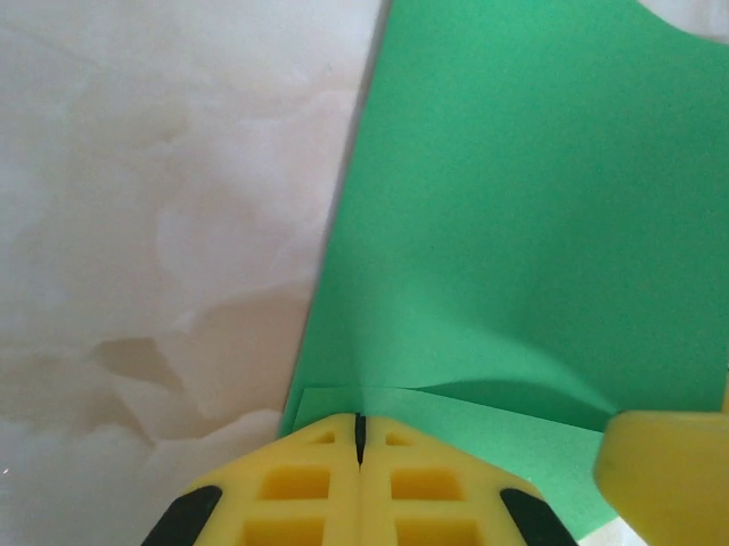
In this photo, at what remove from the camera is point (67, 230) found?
67 millimetres

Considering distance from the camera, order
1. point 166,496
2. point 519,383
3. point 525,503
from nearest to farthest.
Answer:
1. point 525,503
2. point 166,496
3. point 519,383

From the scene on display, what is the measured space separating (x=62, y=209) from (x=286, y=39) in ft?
0.145

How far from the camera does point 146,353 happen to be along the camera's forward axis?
0.075 metres

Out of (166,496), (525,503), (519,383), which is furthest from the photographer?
(519,383)

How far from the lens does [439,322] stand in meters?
0.098

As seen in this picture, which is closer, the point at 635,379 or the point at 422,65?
the point at 422,65

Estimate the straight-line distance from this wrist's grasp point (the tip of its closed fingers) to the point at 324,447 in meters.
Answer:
0.019

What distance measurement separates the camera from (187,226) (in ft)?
0.241

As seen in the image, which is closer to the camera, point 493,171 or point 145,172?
point 145,172

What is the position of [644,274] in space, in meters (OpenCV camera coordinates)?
(0.079, -0.001, 0.122)

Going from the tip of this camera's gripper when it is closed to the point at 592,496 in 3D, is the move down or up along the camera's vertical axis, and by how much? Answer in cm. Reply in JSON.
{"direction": "down", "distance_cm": 3.0}

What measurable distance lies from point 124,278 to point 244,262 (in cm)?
1.9

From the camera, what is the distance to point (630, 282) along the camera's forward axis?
121 millimetres

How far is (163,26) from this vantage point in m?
0.066

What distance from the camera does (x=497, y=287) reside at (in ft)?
0.335

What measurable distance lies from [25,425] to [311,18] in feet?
0.265

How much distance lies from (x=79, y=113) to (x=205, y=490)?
0.057 m

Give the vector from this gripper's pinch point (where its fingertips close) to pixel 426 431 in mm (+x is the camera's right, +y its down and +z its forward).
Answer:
(15, 1, 8)

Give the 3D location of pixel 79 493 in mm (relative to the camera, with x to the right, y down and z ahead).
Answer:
(-48, 37, 76)

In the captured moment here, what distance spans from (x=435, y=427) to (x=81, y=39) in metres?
0.097

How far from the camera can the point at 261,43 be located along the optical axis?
0.072 m

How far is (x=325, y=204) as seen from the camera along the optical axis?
0.082 m

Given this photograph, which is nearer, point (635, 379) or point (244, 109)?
point (244, 109)

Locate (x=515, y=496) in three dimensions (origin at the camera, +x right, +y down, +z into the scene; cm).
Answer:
(2.2, 3.1, 6.2)

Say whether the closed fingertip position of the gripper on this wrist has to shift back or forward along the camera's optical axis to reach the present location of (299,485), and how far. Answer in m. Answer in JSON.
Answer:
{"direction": "back", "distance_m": 0.020}

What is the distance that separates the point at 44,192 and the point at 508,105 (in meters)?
0.086
